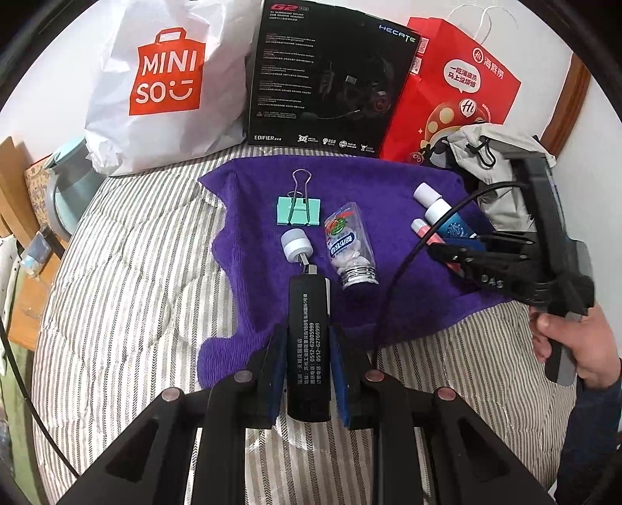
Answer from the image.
farther from lens, the black bar at pixel (309,342) or pixel (336,253): pixel (336,253)
the black bar at pixel (309,342)–pixel (336,253) distance: 10 centimetres
foreground pick, pixel (469,141) vs pixel (294,397): pixel (294,397)
depth order pixel (354,164) vs pixel (253,423) - farther: pixel (354,164)
pixel (202,206) distance to camera: 24 centimetres
